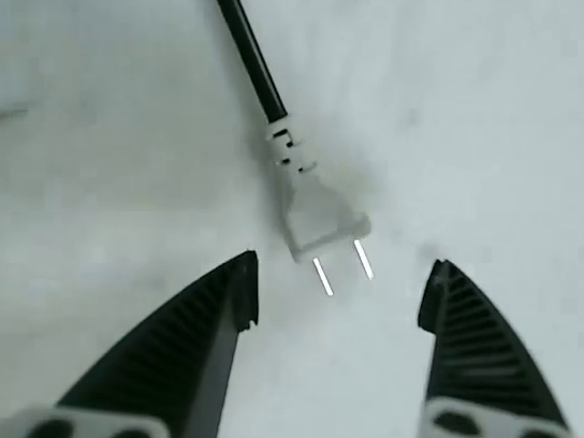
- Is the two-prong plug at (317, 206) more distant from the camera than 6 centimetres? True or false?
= true
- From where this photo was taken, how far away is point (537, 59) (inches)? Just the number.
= 5.5
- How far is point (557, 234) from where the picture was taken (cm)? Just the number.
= 16.0
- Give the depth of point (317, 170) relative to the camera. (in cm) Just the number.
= 13.9
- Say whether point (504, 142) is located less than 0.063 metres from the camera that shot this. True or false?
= false
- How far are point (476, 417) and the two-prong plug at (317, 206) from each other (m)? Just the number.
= 0.075
